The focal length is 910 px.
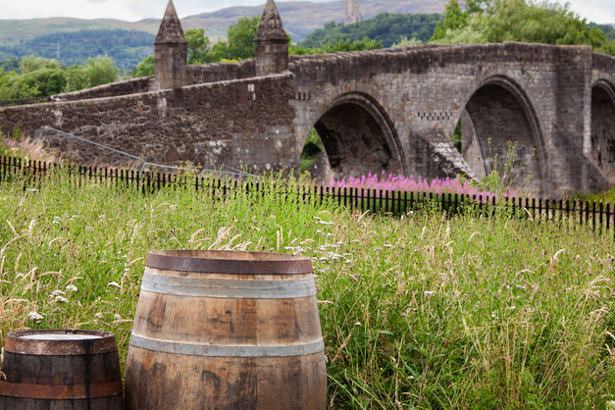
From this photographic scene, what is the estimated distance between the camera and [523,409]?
15.1ft

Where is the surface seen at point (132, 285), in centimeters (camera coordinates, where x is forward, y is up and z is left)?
(585, -52, 113)

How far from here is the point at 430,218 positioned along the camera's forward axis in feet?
36.1

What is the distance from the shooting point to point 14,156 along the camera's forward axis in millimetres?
16976

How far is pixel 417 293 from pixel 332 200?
4.85 m

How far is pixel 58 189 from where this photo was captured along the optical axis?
433 inches

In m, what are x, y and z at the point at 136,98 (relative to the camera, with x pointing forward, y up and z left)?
(19.52, 2.30, 3.69)

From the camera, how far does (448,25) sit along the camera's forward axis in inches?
2750

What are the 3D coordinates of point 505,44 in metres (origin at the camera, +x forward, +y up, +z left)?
(33.51, 5.80, -7.13)

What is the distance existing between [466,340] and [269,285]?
1685 millimetres

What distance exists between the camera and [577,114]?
36.6 meters

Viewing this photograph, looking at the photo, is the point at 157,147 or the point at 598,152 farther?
the point at 598,152

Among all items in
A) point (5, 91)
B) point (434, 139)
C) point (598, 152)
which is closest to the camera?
point (434, 139)

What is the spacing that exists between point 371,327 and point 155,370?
5.75 feet

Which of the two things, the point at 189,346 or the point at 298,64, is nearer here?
the point at 189,346

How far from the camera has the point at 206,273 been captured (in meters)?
4.10

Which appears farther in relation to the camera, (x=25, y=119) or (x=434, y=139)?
(x=434, y=139)

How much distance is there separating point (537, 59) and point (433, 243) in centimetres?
2982

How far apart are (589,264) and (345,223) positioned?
2.04 metres

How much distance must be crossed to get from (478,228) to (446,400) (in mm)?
3894

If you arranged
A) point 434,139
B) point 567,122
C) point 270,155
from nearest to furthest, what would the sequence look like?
1. point 270,155
2. point 434,139
3. point 567,122

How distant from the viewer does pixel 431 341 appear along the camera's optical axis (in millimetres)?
5343

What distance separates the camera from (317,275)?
5966 mm
